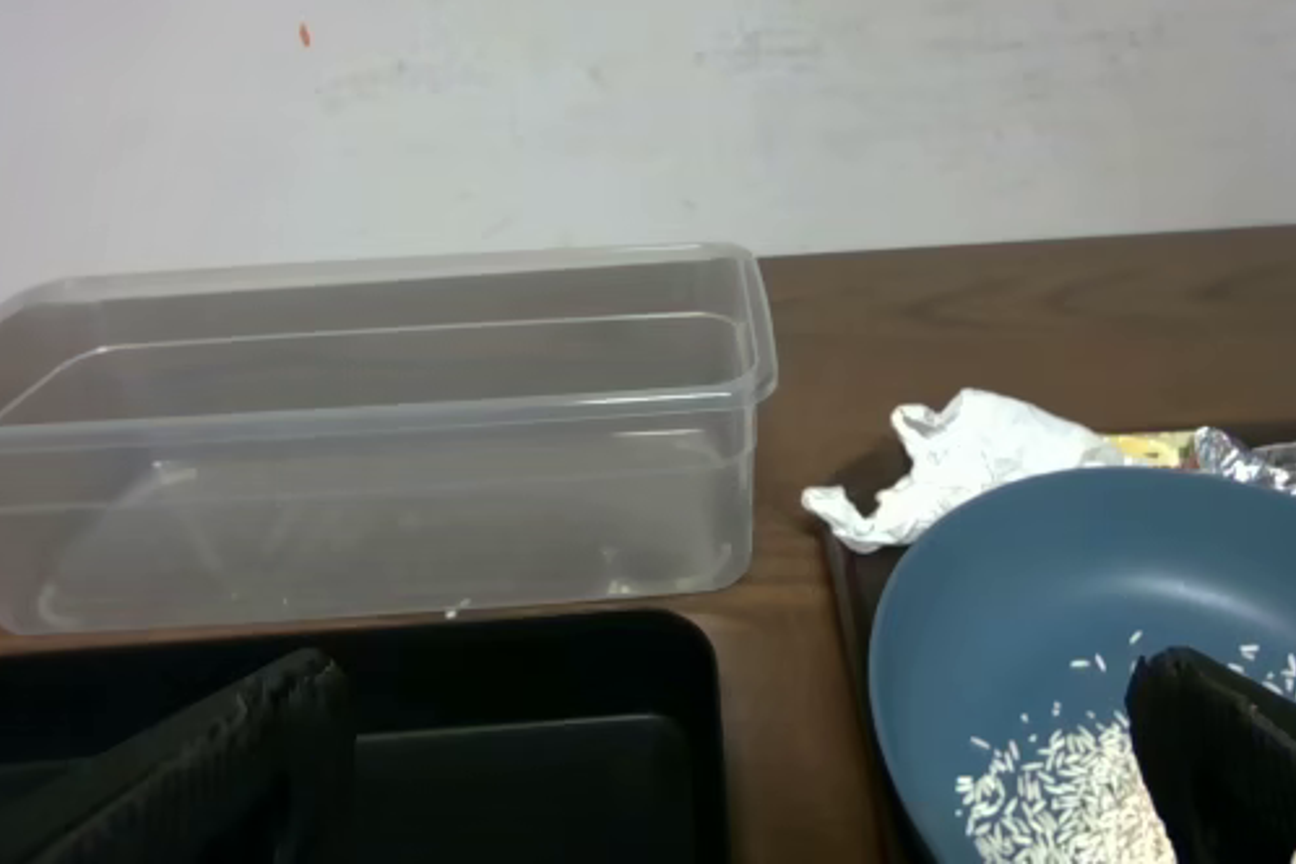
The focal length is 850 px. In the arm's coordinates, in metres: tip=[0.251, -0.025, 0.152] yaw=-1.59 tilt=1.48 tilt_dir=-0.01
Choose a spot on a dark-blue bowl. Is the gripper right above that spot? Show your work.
Dark-blue bowl: pixel (1086, 555)
Spot straight below the gripper: below the picture
Error right in the picture ≈ 0.126 m
Error up in the picture ≈ 0.172 m
Picture right, in the arm's axes = (cos(yaw), sin(yaw)) = (cos(-1.59), sin(-1.59)) = (-0.019, -1.000)
Picture up, in the arm's axes = (-sin(yaw), cos(yaw)) = (1.000, -0.019)
Move = error right × picture right + error up × picture up = 0.126 × (-0.019, -1.000) + 0.172 × (1.000, -0.019) = (0.170, -0.129) m
Target = tip + move = (0.251, -0.025) + (0.170, -0.129) = (0.421, -0.154) m
Distance to move = √(0.170² + (-0.129)²) = 0.213 m
Lined up (within 0.02 m)? 0.213 ≥ 0.02, so no
